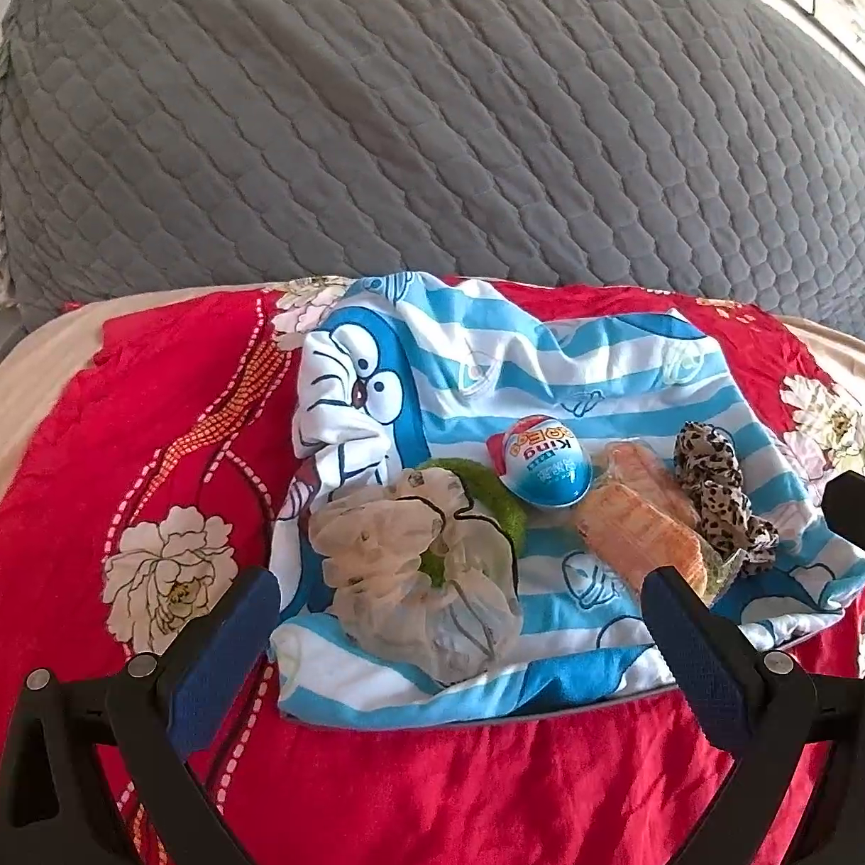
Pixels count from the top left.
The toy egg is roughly 5.5 centimetres across.
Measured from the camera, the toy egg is 22.4 centimetres away.
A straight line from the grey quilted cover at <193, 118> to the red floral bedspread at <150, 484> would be 40.5 centimetres long.
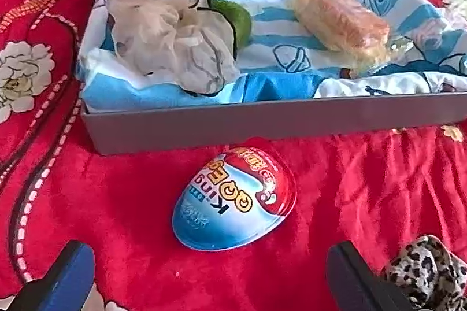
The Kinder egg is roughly 4.5 centimetres across.
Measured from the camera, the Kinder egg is 17.2 centimetres away.
